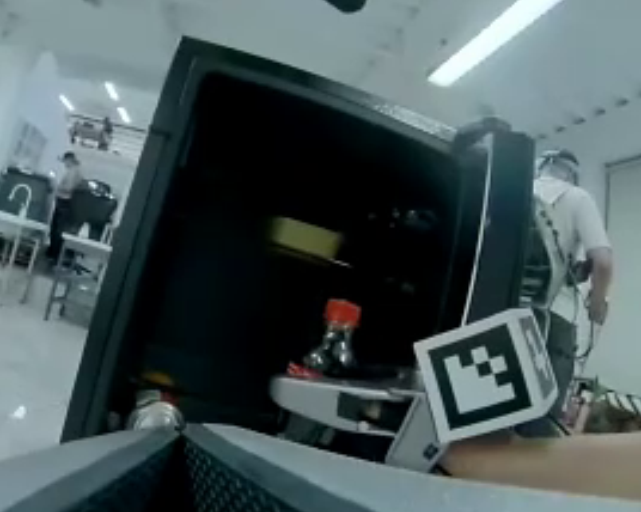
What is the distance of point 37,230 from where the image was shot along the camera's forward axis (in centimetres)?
267.1

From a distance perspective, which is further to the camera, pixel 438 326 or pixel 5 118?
pixel 5 118

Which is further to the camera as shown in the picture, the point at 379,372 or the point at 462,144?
the point at 462,144

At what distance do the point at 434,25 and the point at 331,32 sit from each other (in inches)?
32.08

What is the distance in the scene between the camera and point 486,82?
307.5 cm

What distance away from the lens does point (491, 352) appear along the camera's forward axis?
0.23 metres

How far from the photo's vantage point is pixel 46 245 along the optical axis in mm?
2992

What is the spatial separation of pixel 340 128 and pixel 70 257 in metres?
3.51

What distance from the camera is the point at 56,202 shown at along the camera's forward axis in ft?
10.22

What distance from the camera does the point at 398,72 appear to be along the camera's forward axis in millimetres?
3204

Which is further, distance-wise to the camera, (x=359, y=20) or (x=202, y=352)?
(x=359, y=20)

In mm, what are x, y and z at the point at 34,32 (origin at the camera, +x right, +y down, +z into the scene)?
(-2887, -2525, 2633)

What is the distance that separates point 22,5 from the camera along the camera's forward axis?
7.467ft

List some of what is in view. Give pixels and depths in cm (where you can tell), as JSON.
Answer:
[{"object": "fridge", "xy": [233, 226]}, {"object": "bottle", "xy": [338, 338], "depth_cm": 32.7}]

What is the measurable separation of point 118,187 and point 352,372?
3.94 metres

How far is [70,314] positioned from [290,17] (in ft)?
11.00

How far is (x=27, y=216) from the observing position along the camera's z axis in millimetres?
2662

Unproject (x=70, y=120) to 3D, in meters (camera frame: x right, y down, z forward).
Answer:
(-2.828, -1.644, 3.343)
